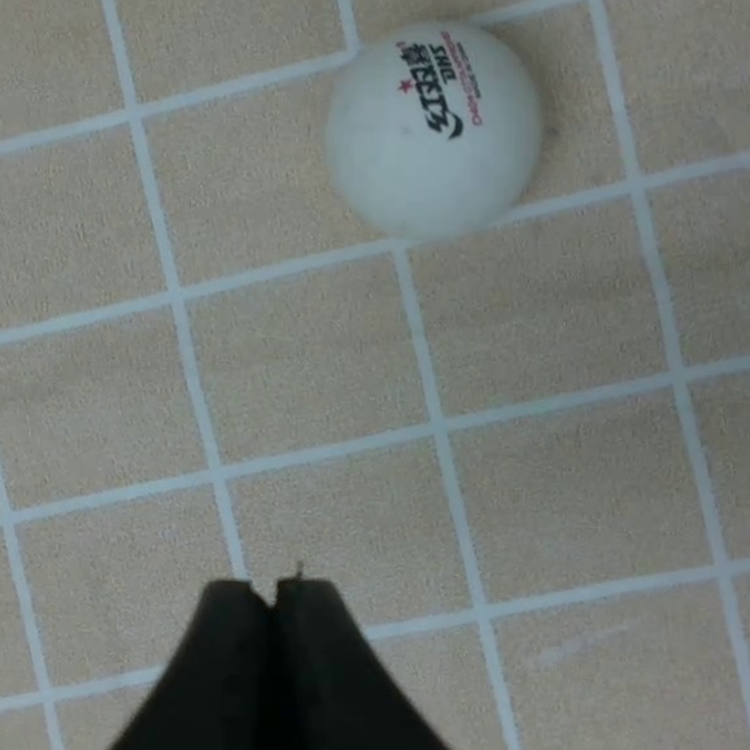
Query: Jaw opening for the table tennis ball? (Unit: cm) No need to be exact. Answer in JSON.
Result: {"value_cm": 4}
